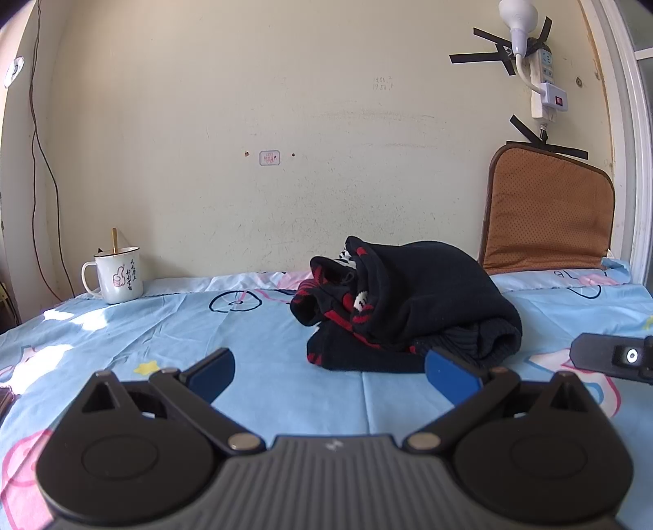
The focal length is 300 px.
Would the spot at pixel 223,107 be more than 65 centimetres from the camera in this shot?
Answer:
Nope
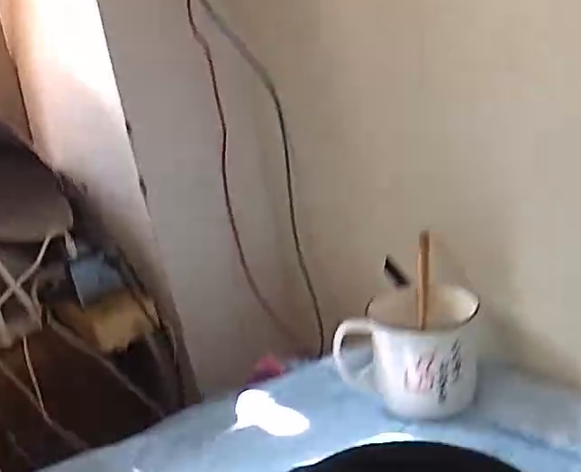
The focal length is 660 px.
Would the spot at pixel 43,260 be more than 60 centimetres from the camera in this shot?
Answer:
Yep
